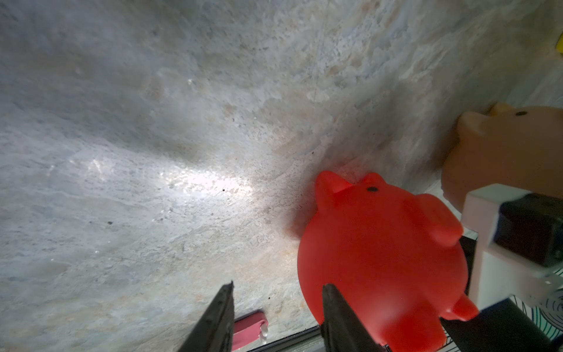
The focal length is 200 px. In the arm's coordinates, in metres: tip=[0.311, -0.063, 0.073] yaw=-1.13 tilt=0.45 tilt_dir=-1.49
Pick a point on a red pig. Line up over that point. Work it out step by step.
Red pig: pixel (383, 259)
Going straight down, the gripper lands at: (241, 204)
Offset right in the image: about 0.062 m
Offset up in the image: about -0.003 m
Image right, in the arm's axes = (cos(yaw), sin(yaw)) = (cos(-1.13), sin(-1.13)) = (0.427, -0.904)
Image up, in the arm's axes = (-sin(yaw), cos(yaw)) = (0.904, 0.427)
Move = offset right * image right + offset up * image up = 0.062 * (0.427, -0.904) + (-0.003) * (0.904, 0.427) = (0.024, -0.057) m
Goal = tip + move = (0.311, -0.063) + (0.024, -0.057) = (0.335, -0.120) m
Distance to move = sqrt(0.024^2 + (-0.057)^2) = 0.062 m
Already lined up (within 0.02 m)? 0.062 >= 0.02, so no
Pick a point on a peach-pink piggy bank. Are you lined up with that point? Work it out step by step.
Peach-pink piggy bank: pixel (506, 152)
Going straight down, the gripper lands at: (241, 204)
Offset right in the image: about 0.221 m
Offset up in the image: about 0.015 m
Image right, in the arm's axes = (cos(yaw), sin(yaw)) = (cos(-1.13), sin(-1.13)) = (0.427, -0.904)
Image up, in the arm's axes = (-sin(yaw), cos(yaw)) = (0.904, 0.427)
Move = offset right * image right + offset up * image up = 0.221 * (0.427, -0.904) + 0.015 * (0.904, 0.427) = (0.108, -0.193) m
Goal = tip + move = (0.311, -0.063) + (0.108, -0.193) = (0.419, -0.256) m
Distance to move = sqrt(0.108^2 + (-0.193)^2) = 0.221 m
Lined up (within 0.02 m)? 0.221 >= 0.02, so no
